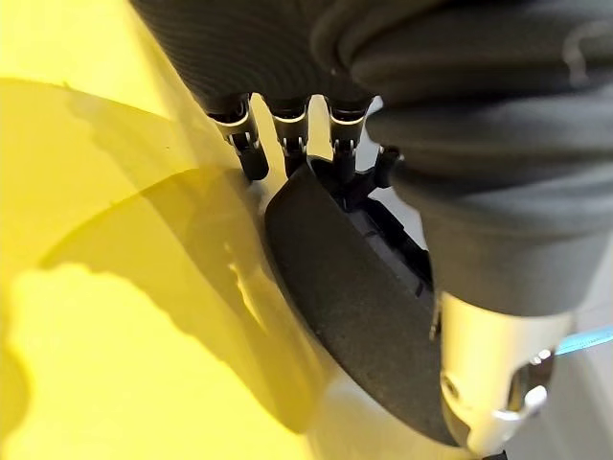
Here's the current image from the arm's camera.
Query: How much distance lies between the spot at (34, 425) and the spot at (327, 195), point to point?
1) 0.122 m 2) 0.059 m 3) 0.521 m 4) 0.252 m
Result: 1
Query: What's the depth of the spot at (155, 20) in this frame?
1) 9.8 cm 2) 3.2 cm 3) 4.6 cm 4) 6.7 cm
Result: 4
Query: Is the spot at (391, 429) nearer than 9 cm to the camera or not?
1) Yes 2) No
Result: 2
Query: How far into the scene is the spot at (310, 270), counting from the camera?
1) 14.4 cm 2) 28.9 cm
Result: 1
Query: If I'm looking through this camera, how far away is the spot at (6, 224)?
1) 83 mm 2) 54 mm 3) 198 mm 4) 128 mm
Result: 1
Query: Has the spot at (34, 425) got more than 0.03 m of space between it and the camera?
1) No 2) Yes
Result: 2
